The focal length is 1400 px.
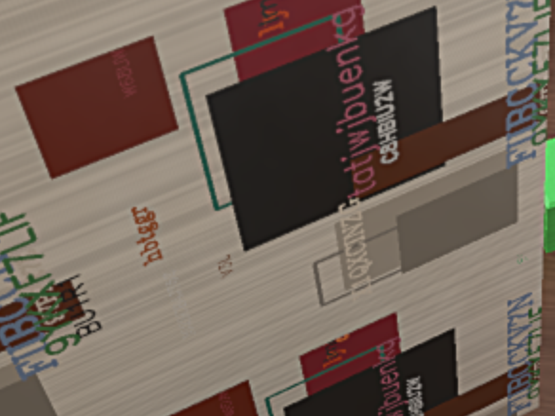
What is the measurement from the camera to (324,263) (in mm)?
328

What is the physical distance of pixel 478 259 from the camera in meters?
0.354

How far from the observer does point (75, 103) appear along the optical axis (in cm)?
26.1

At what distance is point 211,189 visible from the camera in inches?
11.54
